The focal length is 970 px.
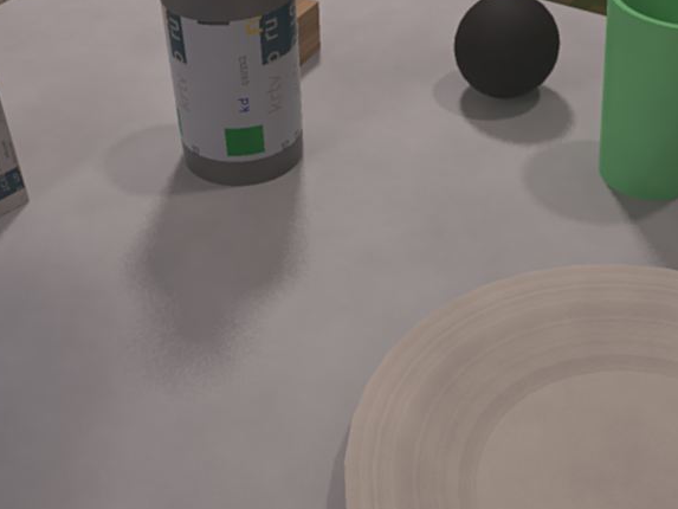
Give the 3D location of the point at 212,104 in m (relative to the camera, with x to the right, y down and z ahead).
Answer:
(-0.059, -0.070, 0.455)

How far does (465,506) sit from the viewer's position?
332 millimetres

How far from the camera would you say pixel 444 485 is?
0.336 meters

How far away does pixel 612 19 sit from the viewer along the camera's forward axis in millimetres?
428

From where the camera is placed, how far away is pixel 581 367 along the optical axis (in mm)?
381

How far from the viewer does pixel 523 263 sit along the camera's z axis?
43.6 cm

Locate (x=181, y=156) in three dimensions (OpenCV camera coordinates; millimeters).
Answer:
(-82, -51, 505)

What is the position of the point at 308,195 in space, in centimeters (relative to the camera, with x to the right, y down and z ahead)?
(-1.5, -2.9, 47.8)

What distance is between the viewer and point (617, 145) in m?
0.459

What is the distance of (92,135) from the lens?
0.522 m

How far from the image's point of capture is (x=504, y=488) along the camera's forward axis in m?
0.340

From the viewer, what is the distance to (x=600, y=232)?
1.482 feet
